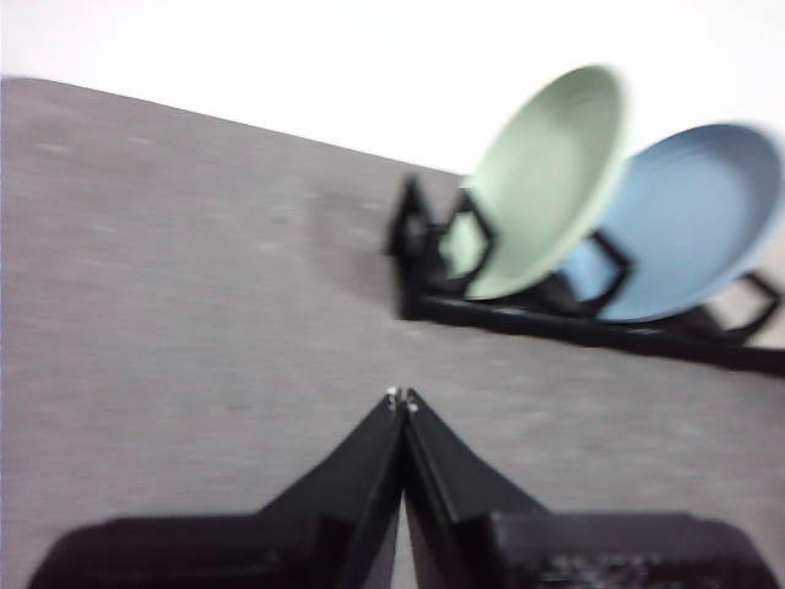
**i need the depth for the green plate located at <548, 179>
(in centimetres) Reply in plain English.**
Roughly 46.6 centimetres from the viewpoint.

**am I lined up on the green plate located at <548, 179> to within 5 centimetres
True or false?**
false

